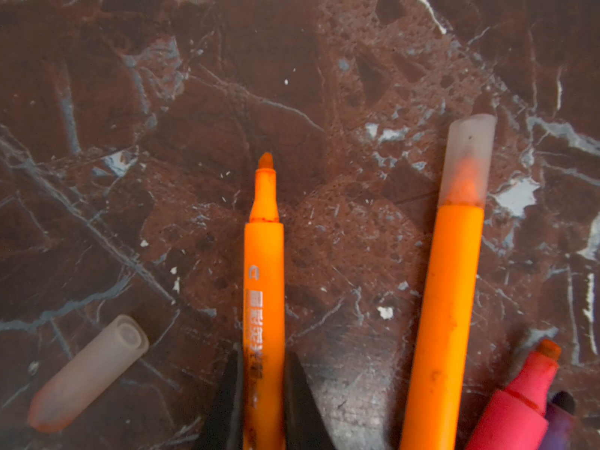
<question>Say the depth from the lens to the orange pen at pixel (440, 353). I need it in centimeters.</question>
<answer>9.2 cm.</answer>
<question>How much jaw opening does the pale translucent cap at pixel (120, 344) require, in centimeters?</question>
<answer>1.5 cm.</answer>
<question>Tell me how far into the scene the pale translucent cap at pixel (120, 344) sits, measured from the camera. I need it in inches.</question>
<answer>3.5 in.</answer>
